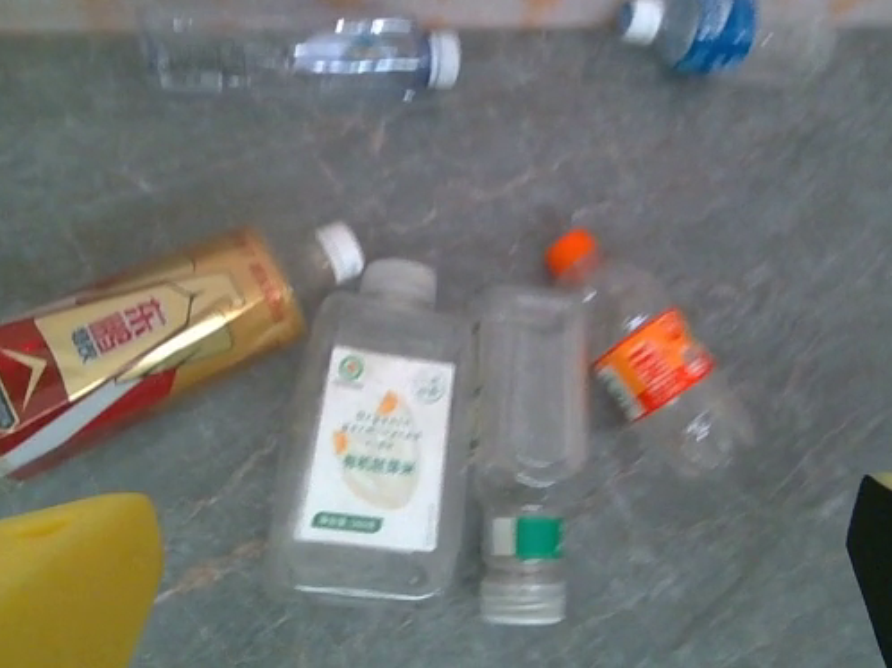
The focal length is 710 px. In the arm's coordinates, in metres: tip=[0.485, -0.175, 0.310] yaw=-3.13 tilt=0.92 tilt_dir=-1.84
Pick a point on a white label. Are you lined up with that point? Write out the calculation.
White label: pixel (373, 436)
Spot straight below the gripper: (320, 547)
Offset right in the image ≈ 0.021 m
Offset up in the image ≈ 0.049 m
Image right, in the arm's axes = (cos(yaw), sin(yaw)) = (cos(-3.13), sin(-3.13)) = (-1.000, -0.012)
Image up, in the arm's axes = (-sin(yaw), cos(yaw)) = (0.012, -1.000)
Move = offset right × image right + offset up × image up = 0.021 × (-1.000, -0.012) + 0.049 × (0.012, -1.000) = (-0.020, -0.049) m
New position = tip + move = (0.485, -0.175) + (-0.020, -0.049) = (0.465, -0.224) m
Distance to move = √((-0.020)² + (-0.049)²) = 0.053 m
Lined up (within 0.02 m)? 0.053 ≥ 0.02, so no
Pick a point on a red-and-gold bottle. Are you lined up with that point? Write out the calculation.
Red-and-gold bottle: pixel (117, 346)
Spot straight below the gripper: (320, 547)
Offset right in the image ≈ -0.092 m
Offset up in the image ≈ 0.078 m
Image right, in the arm's axes = (cos(yaw), sin(yaw)) = (cos(-3.13), sin(-3.13)) = (-1.000, -0.012)
Image up, in the arm's axes = (-sin(yaw), cos(yaw)) = (0.012, -1.000)
Move = offset right × image right + offset up × image up = -0.092 × (-1.000, -0.012) + 0.078 × (0.012, -1.000) = (0.093, -0.077) m
New position = tip + move = (0.485, -0.175) + (0.093, -0.077) = (0.578, -0.252) m
Distance to move = √(0.093² + (-0.077)²) = 0.121 m
Lined up (within 0.02 m)? 0.121 ≥ 0.02, so no
